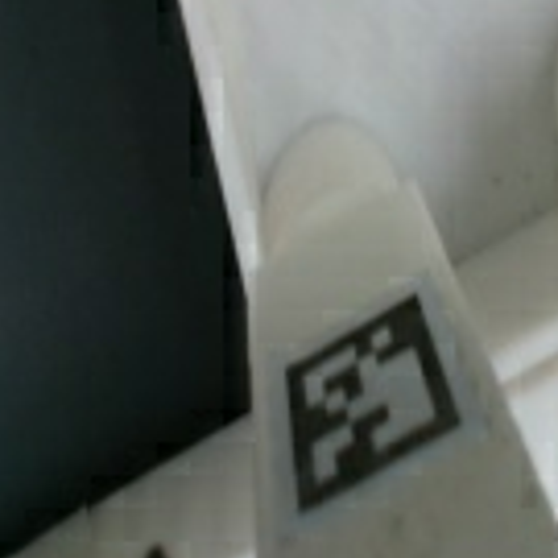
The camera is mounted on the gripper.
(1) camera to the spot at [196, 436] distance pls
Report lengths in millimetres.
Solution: 156mm.
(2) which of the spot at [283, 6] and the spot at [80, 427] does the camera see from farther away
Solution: The spot at [80, 427].
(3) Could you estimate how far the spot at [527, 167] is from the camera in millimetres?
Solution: 145mm.
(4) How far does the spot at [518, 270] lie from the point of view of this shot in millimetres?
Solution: 140mm.
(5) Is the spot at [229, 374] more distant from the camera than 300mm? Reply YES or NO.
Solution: NO.
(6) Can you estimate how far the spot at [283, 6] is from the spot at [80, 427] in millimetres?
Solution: 71mm.
